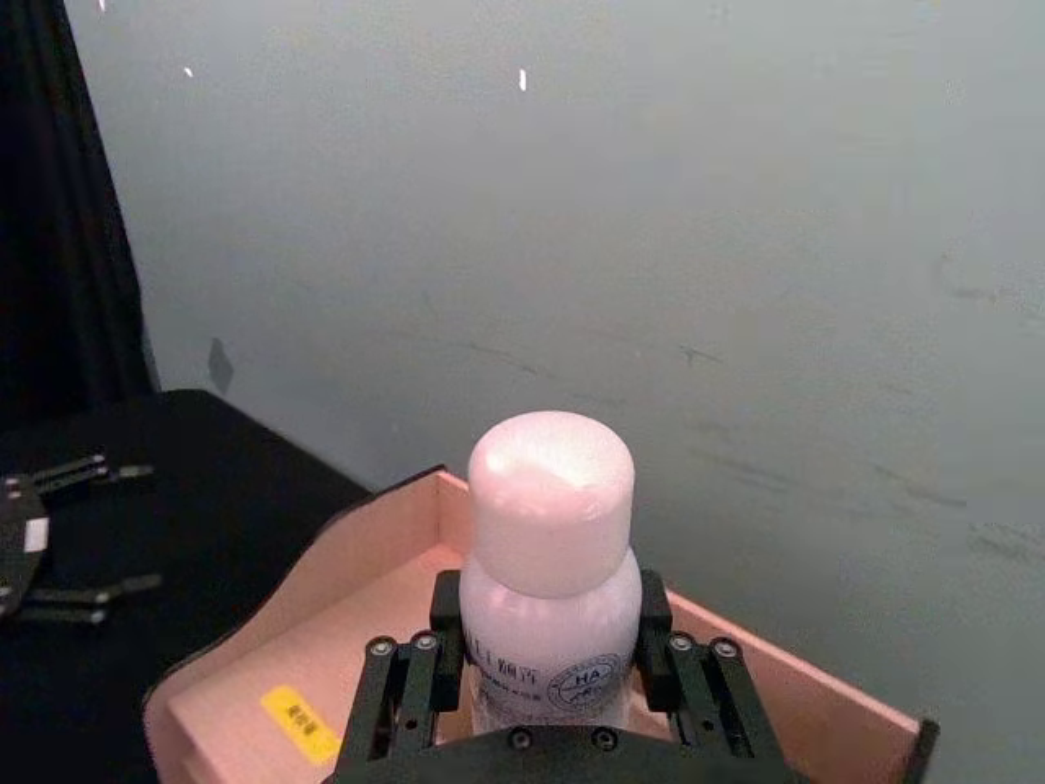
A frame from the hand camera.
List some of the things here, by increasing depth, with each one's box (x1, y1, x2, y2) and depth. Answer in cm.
1. wooden box: [144, 470, 936, 784]; 38.0 cm
2. black curtain: [0, 0, 152, 431]; 86.1 cm

